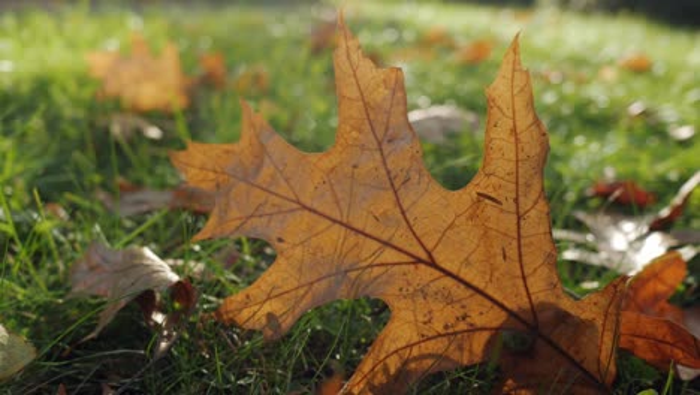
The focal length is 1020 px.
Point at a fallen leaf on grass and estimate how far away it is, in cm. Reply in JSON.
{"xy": [118, 277], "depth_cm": 57.3}
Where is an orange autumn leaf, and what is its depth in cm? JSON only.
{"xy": [142, 77], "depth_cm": 95.4}
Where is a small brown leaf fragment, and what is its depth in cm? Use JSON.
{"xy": [157, 201], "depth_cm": 70.4}
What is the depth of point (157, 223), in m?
0.699
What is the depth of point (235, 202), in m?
0.532
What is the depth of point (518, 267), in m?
0.512
